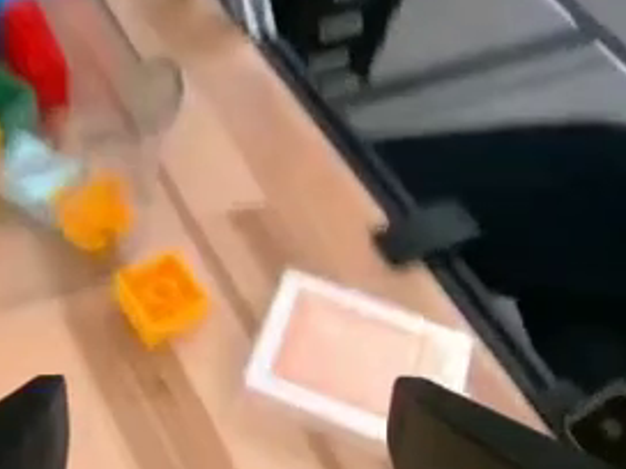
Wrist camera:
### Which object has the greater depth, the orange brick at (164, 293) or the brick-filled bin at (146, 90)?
The brick-filled bin.

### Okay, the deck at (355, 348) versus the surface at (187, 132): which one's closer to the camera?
The deck at (355, 348).

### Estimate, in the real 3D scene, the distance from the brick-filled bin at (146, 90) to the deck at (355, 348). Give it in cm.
20.1 cm.

